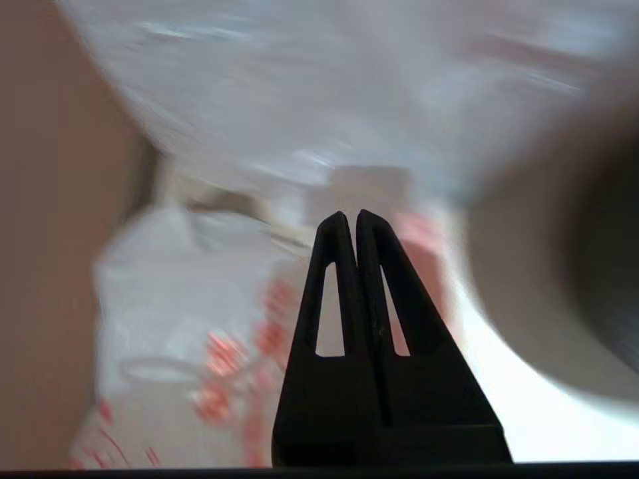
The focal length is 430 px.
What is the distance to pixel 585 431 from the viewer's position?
306 millimetres

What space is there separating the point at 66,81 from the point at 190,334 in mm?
191

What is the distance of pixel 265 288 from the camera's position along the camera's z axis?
0.268m

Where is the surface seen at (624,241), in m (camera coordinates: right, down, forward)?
(0.206, 0.002, 0.290)

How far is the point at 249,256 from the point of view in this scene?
282 millimetres

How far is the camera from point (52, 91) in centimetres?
28.1

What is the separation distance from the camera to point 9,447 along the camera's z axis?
300mm

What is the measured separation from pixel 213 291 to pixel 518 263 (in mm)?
214

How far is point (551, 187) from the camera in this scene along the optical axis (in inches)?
12.08

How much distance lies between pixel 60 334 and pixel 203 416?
5.94 inches

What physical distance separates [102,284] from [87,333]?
7.7 cm

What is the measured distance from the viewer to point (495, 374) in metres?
0.317

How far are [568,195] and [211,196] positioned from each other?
274mm

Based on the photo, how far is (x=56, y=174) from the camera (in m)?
0.297

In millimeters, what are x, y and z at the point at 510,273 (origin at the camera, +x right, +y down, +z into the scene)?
(137, 25, 311)

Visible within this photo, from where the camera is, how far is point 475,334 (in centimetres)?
31.8

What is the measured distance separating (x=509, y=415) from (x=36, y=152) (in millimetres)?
378

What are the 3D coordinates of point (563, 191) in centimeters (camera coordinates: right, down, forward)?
(17.1, -3.3, 30.3)
